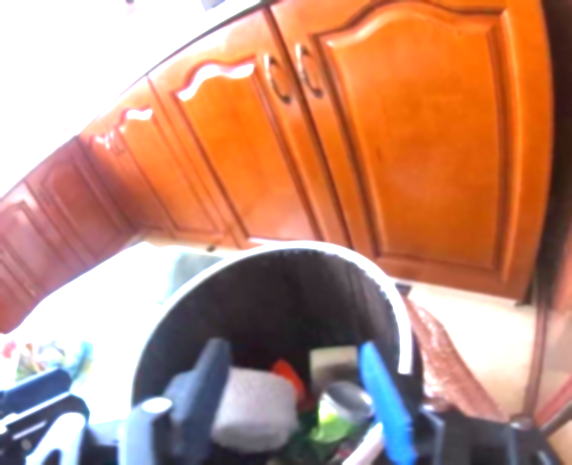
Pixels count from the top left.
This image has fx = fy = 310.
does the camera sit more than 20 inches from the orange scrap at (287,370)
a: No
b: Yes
a
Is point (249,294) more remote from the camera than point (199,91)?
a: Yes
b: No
b
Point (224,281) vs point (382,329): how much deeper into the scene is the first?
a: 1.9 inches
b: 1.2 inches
a
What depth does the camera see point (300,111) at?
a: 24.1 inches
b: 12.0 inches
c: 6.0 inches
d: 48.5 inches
a
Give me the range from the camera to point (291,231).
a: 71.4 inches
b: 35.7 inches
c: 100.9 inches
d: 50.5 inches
b
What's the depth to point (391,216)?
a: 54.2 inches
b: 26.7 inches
b
